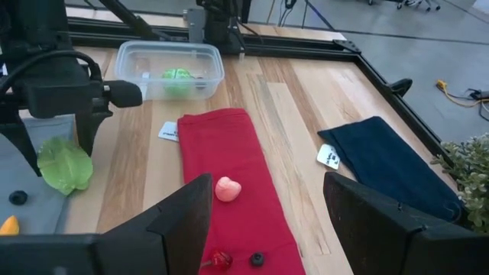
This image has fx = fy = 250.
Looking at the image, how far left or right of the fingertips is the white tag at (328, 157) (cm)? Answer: Right by 12.4 cm
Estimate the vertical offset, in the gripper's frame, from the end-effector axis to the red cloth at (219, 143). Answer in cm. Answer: Down by 8.2 cm
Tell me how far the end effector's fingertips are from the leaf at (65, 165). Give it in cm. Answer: ~27.3 cm
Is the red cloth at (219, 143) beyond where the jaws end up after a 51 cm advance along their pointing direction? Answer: No
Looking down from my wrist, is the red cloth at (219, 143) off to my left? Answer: Yes
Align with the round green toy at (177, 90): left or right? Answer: Left
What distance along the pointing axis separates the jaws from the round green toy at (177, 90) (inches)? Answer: ~12.6 in
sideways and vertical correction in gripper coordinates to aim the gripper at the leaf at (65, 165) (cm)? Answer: Left by 21.5 cm / down by 7.0 cm
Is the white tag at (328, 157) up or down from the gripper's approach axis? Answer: Down
